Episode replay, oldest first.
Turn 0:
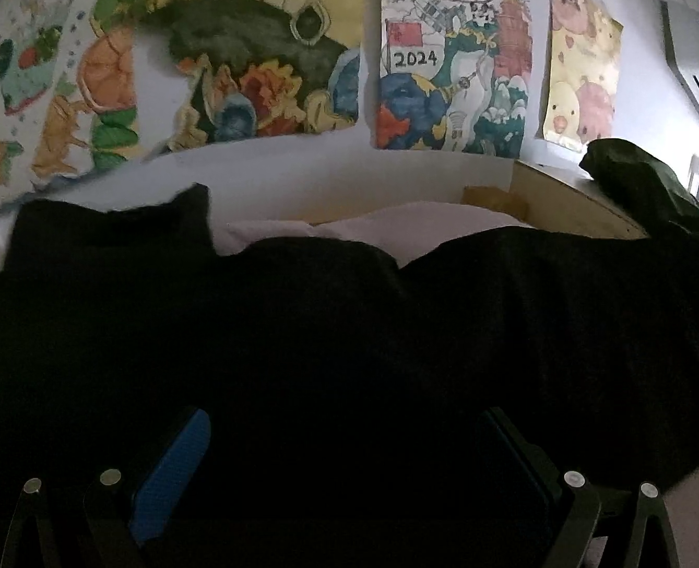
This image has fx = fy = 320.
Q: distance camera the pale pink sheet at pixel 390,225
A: 31.3 centimetres
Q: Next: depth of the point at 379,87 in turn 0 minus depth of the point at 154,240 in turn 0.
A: 11.9 centimetres
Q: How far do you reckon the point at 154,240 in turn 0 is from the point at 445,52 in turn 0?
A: 40.3 centimetres
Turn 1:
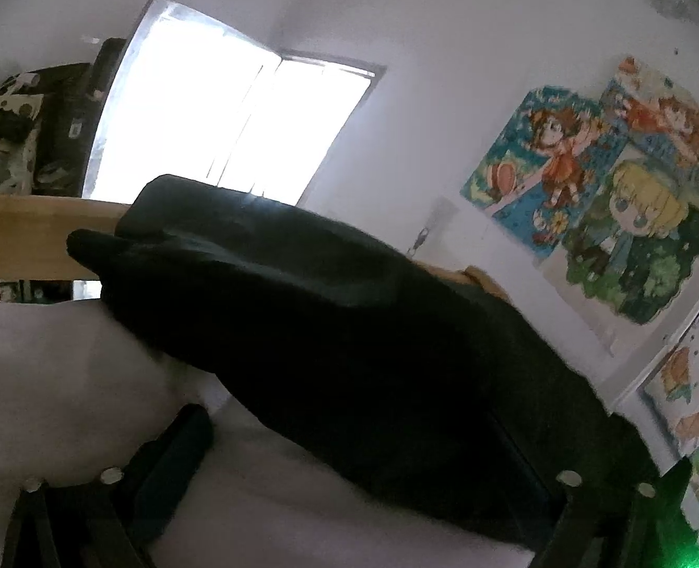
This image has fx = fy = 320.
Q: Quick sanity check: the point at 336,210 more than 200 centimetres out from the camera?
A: no
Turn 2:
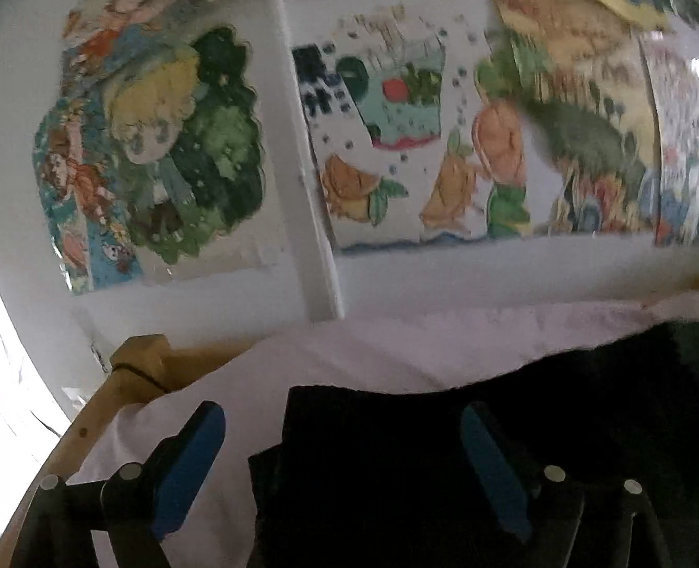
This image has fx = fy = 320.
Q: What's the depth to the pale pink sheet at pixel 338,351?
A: 32.4 centimetres
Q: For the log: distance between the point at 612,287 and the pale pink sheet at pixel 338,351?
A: 45.3 centimetres
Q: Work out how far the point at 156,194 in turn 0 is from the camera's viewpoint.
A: 31.9 centimetres
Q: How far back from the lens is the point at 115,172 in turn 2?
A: 37.3 centimetres
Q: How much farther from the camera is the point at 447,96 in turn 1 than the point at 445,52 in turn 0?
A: 38.2 centimetres
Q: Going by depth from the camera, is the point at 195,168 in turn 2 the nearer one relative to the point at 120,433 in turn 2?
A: no
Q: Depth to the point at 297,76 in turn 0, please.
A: 30.4 centimetres
